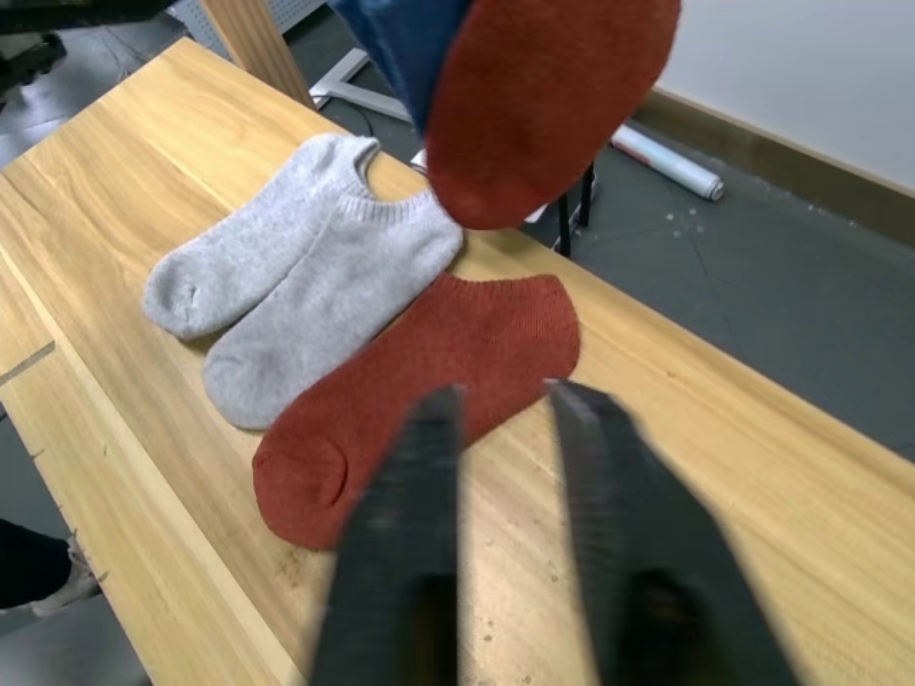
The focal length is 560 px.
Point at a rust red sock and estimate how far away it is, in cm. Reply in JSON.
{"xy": [493, 336], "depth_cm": 31.2}
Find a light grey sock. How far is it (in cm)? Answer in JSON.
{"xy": [208, 282], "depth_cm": 35.3}
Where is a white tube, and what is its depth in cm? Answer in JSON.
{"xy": [706, 185], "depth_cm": 106.4}
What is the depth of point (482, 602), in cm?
24.8
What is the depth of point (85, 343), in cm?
36.4
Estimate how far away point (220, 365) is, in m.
0.317
